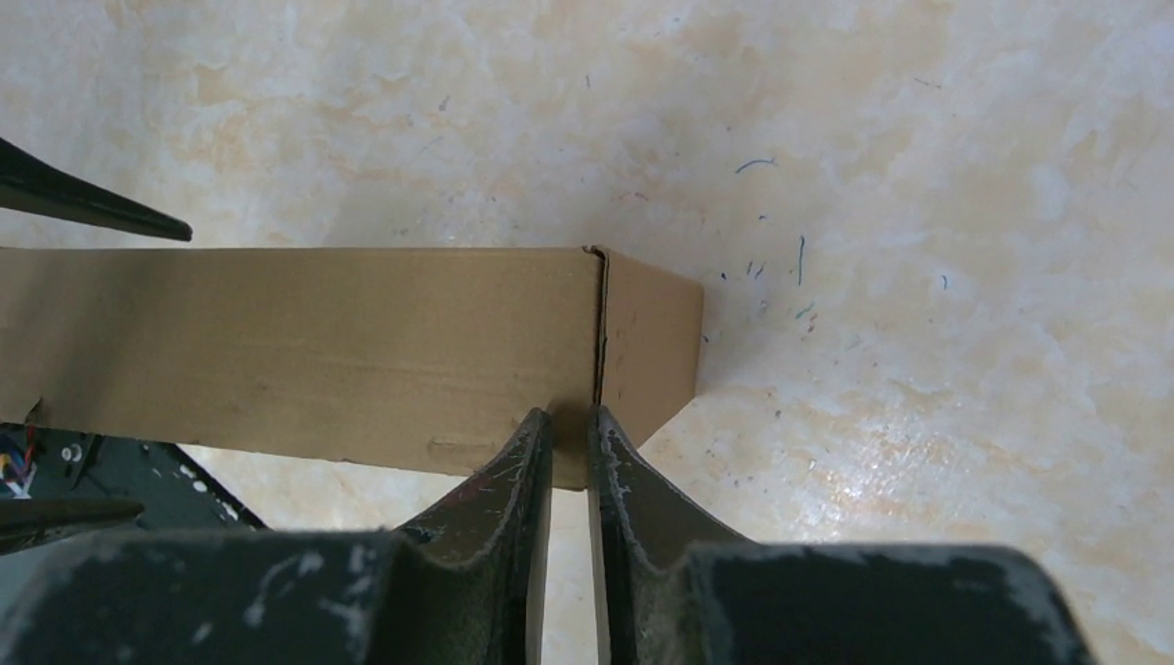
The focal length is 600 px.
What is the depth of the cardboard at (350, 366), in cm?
16.6
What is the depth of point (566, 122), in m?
0.34
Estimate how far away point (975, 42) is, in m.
0.28
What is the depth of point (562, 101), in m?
0.34
